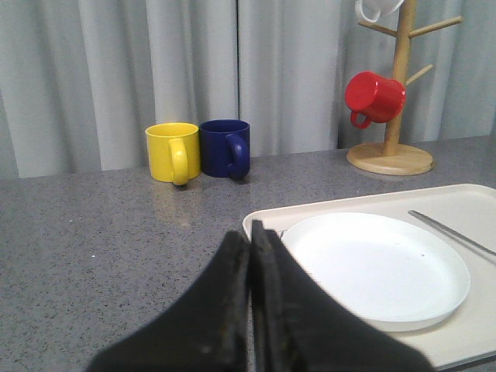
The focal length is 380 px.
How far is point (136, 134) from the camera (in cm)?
69.6
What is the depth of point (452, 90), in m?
0.813
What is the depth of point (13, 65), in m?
0.599
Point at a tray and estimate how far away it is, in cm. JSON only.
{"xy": [463, 339], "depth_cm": 31.7}
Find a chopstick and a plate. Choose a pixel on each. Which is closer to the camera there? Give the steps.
Chopstick: pixel (448, 232), depth ≈ 47.1 cm
Plate: pixel (398, 277), depth ≈ 39.1 cm
Comparison: 39.1 < 47.1
Closer to the camera: plate
